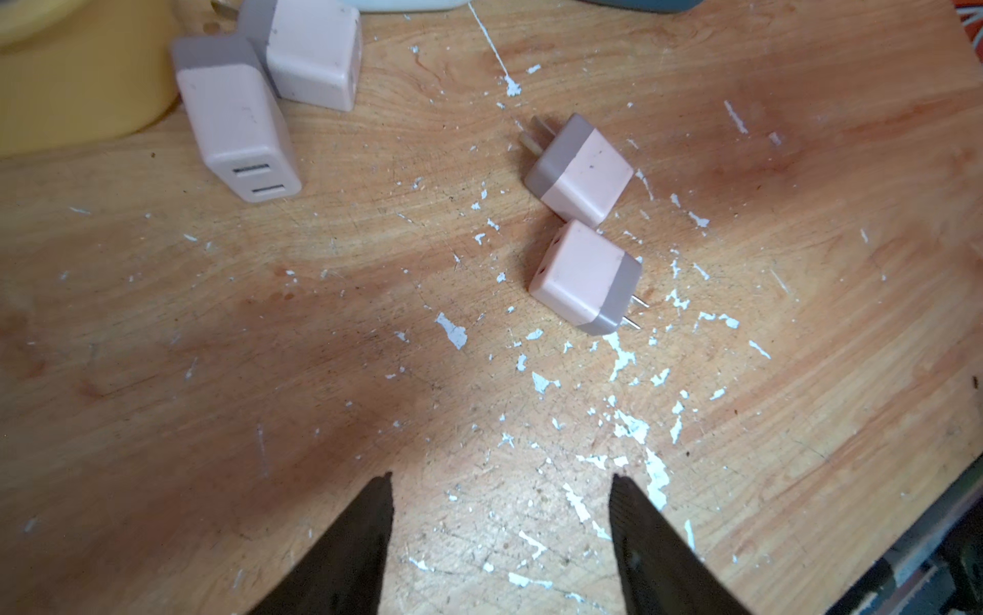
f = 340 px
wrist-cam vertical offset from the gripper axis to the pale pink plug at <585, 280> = 2 centimeters up
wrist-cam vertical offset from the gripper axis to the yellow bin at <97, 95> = 9 centimeters up
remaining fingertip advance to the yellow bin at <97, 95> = 8 centimeters
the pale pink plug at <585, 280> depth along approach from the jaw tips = 9 centimeters
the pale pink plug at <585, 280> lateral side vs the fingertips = Right
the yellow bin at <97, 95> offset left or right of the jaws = 14 centimeters left
